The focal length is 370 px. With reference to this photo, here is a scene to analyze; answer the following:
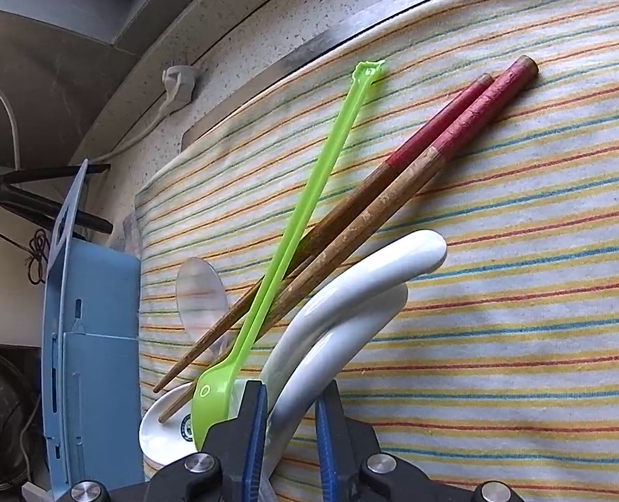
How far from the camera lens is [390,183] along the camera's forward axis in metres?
0.119

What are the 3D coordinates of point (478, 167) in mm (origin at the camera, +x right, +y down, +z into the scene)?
(51, -26, 103)

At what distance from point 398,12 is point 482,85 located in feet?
0.374

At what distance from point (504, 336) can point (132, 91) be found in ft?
1.396

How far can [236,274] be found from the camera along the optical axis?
0.168 metres

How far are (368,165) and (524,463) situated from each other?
0.108 meters

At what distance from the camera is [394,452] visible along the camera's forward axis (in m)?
0.103

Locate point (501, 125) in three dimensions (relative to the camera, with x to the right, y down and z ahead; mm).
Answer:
(59, -40, 99)

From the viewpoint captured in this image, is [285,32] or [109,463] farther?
[285,32]

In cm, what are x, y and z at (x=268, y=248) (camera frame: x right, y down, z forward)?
(-1.7, -0.1, 15.7)

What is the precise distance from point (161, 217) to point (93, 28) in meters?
0.255

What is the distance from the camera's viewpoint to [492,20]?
10.4cm

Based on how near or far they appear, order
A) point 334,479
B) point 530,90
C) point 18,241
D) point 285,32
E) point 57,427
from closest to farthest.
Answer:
point 334,479
point 530,90
point 285,32
point 57,427
point 18,241

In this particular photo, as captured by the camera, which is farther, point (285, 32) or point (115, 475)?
point (285, 32)

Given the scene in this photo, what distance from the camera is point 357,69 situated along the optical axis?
0.139 m

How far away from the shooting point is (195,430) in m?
0.121

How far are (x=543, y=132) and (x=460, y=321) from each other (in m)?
0.061

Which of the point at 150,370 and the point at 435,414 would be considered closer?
the point at 435,414

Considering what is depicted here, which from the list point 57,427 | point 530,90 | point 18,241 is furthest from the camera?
point 18,241

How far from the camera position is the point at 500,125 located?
10.0 centimetres

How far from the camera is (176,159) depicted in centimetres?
22.2

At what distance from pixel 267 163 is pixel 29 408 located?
0.721 meters

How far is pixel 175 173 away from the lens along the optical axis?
22.4cm
